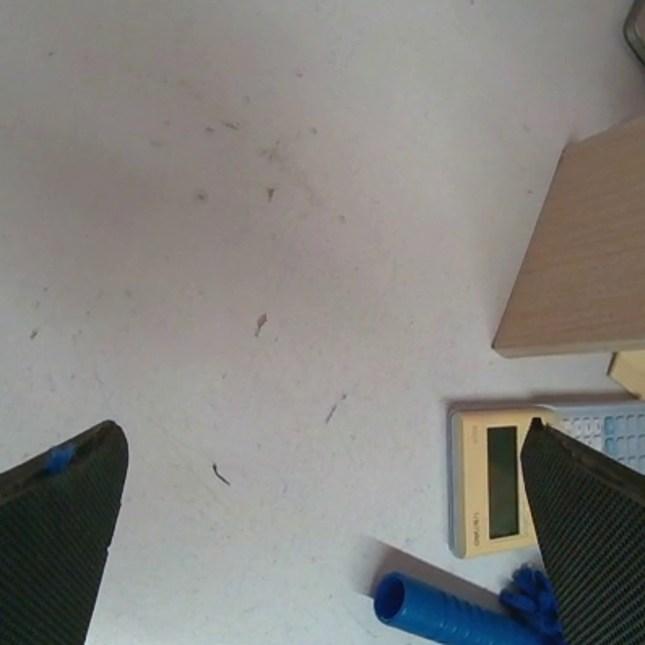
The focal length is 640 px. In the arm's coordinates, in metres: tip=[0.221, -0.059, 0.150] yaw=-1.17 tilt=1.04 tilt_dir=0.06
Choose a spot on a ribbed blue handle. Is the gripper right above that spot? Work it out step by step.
Ribbed blue handle: at (406, 603)
Going straight down, the gripper lands at: (158, 422)
Gap right in the image ~ 0.109 m
Gap up in the image ~ -0.084 m
Image right, in the arm's axes = (cos(yaw), sin(yaw)) = (cos(-1.17), sin(-1.17)) = (0.390, -0.921)
Image up, in the arm's axes = (-sin(yaw), cos(yaw)) = (0.921, 0.390)
Move = gap right * image right + gap up * image up = 0.109 * (0.390, -0.921) + (-0.084) * (0.921, 0.390) = (-0.035, -0.133) m
Goal = tip + move = (0.221, -0.059) + (-0.035, -0.133) = (0.186, -0.192) m
Distance to move = sqrt((-0.035)**2 + (-0.133)**2) = 0.138 m
Lined up (within 0.02 m)? 0.138 >= 0.02, so no
